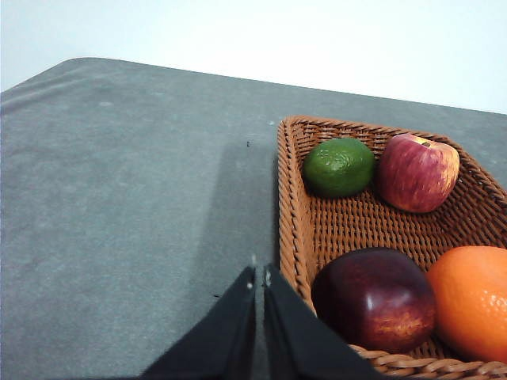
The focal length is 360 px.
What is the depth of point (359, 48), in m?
0.676
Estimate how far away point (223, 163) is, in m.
0.424
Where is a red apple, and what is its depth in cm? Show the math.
Position in the image: (417, 169)
Endpoints: (406, 209), (426, 139)
Size in the image = √((426 − 406)² + (209 − 139)²) = 73 px
True size ≈ 6.8 cm
Distance = focal length × true size ÷ size in the image = 360 × 6.8 ÷ 73 = 33.5 cm
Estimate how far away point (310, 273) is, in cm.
26.2
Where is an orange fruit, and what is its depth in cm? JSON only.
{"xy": [467, 279], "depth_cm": 21.3}
